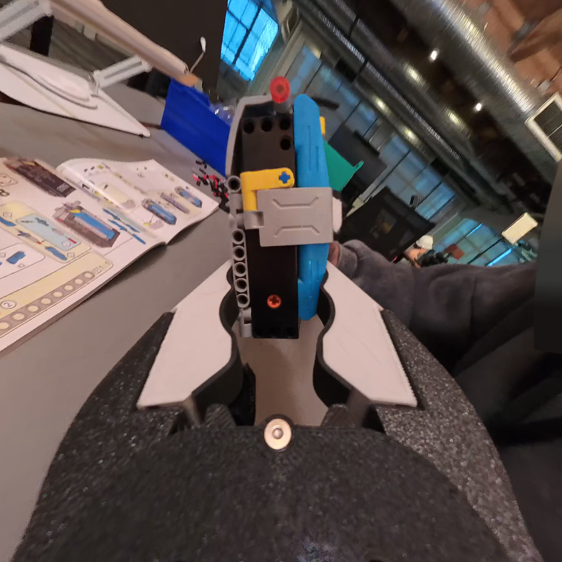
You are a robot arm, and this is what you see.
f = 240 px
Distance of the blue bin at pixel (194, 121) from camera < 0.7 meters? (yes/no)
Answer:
Yes.
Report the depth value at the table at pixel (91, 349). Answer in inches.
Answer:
6
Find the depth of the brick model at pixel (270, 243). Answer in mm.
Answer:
103
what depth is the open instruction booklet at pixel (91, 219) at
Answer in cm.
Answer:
21
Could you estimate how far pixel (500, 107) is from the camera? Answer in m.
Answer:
2.95
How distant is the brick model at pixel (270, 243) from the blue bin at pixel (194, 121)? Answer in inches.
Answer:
23
